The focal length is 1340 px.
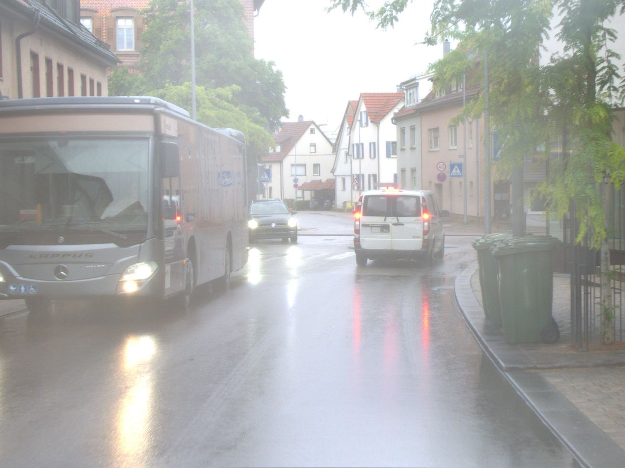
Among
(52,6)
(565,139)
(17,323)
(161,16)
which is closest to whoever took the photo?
(565,139)

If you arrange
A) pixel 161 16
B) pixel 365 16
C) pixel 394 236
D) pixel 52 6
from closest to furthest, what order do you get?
pixel 365 16 → pixel 394 236 → pixel 52 6 → pixel 161 16

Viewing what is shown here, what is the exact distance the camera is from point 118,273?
56.3ft

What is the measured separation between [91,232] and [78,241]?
0.20 m

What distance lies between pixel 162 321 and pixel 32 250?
190 centimetres

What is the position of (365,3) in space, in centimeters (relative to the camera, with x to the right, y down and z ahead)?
(53, -228, 1328)

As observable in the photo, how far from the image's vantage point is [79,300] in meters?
17.3

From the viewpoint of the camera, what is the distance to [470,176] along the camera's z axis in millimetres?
71327

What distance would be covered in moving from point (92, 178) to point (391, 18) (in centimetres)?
511

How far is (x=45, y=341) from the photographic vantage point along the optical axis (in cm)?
1722

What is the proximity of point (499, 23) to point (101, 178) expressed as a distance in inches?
251

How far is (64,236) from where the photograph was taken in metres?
17.2

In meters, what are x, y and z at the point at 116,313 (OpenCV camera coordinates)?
(-2.51, 1.01, 17.20)

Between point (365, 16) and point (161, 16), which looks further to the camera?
point (161, 16)

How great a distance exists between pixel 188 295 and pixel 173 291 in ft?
5.06

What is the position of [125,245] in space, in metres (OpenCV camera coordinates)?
(-2.41, 0.15, 17.21)

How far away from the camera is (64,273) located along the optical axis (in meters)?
17.3

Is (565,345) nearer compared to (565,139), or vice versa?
(565,139)

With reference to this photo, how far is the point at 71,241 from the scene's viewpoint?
1723cm

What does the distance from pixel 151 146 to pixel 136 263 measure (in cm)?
156

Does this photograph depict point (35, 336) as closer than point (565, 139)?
No

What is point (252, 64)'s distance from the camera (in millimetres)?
61604

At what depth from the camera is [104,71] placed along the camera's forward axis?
4580 cm
